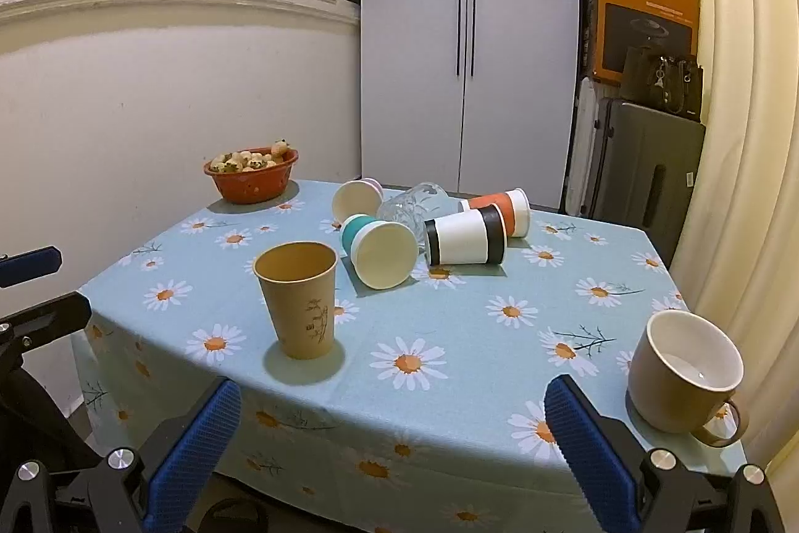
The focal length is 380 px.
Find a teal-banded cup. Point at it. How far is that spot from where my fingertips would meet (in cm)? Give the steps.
Where the fingertips would meet: at (393, 381), depth ≈ 12.9 cm
Teal-banded cup: at (382, 249), depth ≈ 40.4 cm
Forward = object depth - fingertip depth = 40.4 - 12.9 = 27.5 cm
Right of the fingertips ≈ -0.9 cm
Down from the fingertips ≈ -6.6 cm
Distance = √(forward² + right² + down²) = √(27.5² + (-0.9)² + (-6.6)²) = 28.3 cm
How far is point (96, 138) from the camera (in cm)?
58.4
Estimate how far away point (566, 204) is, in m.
1.623
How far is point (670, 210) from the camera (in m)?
1.021
